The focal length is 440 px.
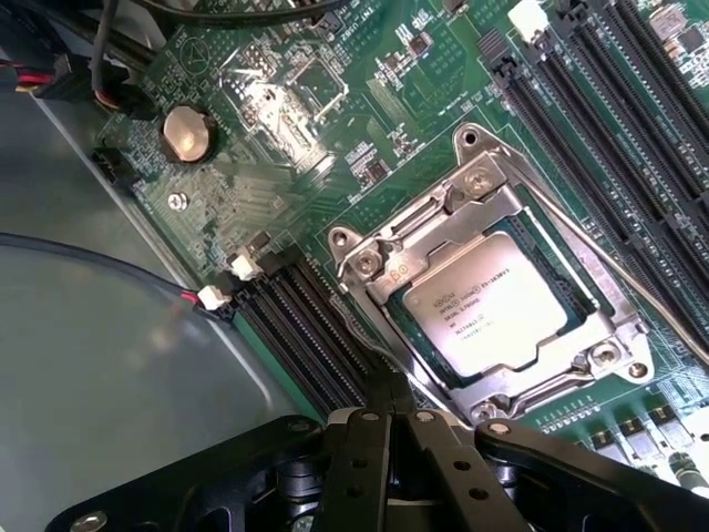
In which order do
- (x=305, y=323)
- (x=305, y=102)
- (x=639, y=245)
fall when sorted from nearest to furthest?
1. (x=639, y=245)
2. (x=305, y=102)
3. (x=305, y=323)

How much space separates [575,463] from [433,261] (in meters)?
0.075

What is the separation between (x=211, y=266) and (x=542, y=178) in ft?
0.426

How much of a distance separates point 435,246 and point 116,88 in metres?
0.123

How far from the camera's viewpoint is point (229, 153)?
0.165 m

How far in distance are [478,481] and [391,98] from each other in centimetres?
11.5

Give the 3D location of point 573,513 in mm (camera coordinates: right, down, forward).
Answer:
(44, 48, 86)

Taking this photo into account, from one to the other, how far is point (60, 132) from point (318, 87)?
0.109 meters

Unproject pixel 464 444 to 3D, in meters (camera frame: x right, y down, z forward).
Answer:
(0.025, 0.039, 0.097)

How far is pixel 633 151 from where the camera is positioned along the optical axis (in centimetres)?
12.5

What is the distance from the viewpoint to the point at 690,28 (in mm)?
116

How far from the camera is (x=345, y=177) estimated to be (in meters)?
0.155

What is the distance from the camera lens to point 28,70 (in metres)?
0.134

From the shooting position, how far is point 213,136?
162mm

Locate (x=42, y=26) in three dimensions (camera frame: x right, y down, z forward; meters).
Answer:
(-0.134, -0.106, 0.186)

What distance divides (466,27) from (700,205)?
0.086m

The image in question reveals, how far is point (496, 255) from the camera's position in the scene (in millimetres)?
140

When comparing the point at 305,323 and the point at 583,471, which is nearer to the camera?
the point at 583,471

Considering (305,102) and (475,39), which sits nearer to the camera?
(475,39)

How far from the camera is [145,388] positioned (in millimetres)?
141

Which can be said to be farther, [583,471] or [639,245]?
[639,245]

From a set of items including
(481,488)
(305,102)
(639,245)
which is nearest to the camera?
(481,488)

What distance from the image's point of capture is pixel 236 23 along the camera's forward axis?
12.6 cm
